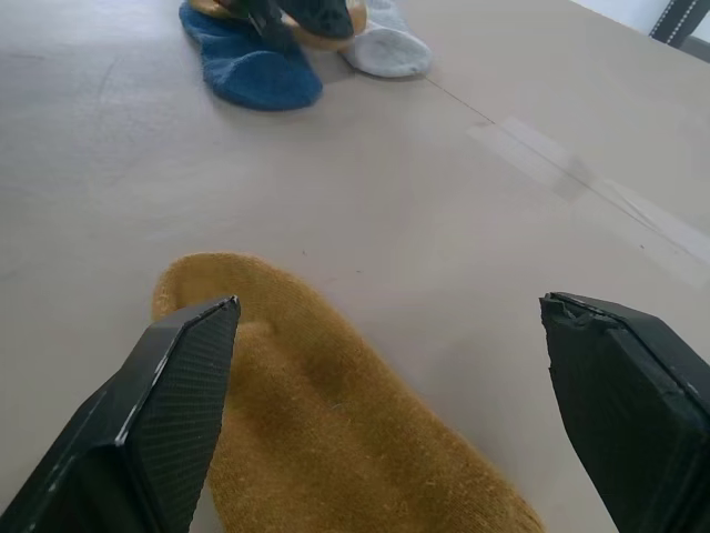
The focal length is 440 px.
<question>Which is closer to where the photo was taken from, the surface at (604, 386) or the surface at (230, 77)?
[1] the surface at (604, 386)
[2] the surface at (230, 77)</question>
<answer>1</answer>
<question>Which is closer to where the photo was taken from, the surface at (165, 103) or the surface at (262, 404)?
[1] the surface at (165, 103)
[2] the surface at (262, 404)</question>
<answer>2</answer>
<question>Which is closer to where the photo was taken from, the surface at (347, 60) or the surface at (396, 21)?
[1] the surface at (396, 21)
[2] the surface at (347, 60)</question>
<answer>2</answer>
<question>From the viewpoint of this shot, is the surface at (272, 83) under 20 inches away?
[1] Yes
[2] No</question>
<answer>1</answer>
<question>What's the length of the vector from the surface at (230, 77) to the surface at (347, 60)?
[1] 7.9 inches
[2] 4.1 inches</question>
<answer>2</answer>
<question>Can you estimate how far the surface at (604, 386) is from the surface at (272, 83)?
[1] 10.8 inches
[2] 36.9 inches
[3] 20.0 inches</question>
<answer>1</answer>
